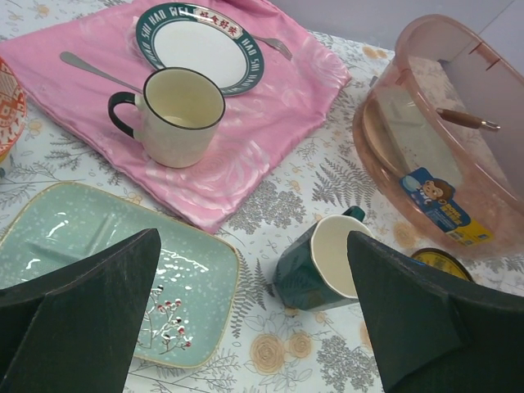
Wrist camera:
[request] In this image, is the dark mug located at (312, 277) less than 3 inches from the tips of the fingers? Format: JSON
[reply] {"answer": false}
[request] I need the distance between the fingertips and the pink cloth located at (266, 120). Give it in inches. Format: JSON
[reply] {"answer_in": 14.4}
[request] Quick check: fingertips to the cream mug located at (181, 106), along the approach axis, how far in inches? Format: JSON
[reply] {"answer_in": 10.4}
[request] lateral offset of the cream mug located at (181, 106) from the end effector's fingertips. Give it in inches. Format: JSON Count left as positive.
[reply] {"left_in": 3.7}
